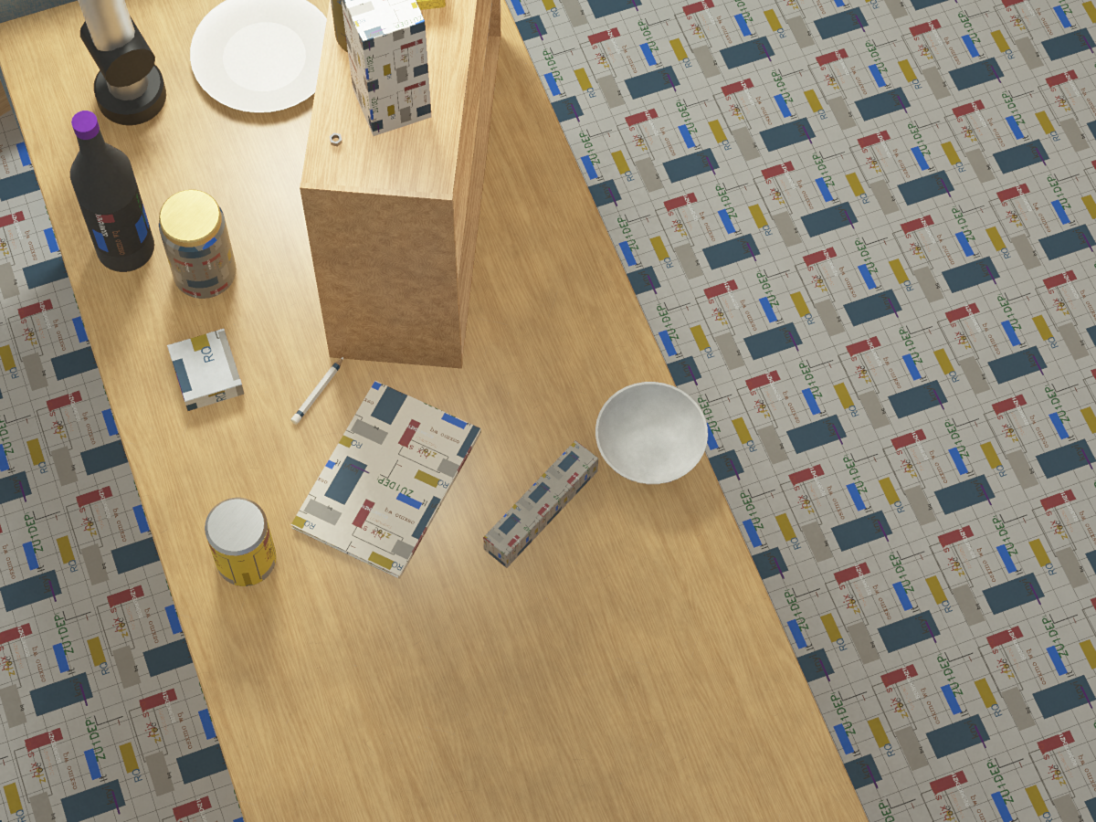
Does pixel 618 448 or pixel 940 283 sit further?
pixel 940 283

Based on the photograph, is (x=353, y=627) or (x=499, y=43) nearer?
(x=353, y=627)

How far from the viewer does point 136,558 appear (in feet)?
11.400

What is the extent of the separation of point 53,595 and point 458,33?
51.88 inches

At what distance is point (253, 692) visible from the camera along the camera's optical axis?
8.726ft

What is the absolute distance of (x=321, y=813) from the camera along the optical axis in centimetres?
259.8

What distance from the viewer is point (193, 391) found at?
2795mm

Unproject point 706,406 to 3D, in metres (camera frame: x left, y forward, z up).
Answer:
(-0.254, 3.595, 0.007)

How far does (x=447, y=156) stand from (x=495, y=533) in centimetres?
48.4

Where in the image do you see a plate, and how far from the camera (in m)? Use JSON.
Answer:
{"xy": [258, 53], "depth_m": 3.040}

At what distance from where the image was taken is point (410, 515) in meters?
2.746

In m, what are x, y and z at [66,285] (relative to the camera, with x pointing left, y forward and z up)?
(0.791, 3.678, 0.206)

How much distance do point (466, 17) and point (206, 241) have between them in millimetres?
451

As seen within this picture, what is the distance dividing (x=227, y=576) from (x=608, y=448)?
19.37 inches

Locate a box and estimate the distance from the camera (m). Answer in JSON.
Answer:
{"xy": [388, 61], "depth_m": 2.382}

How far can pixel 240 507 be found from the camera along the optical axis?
104.01 inches

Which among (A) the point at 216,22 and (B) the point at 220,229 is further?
(A) the point at 216,22

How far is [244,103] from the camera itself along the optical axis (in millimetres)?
2993

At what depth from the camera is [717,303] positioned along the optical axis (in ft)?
12.056
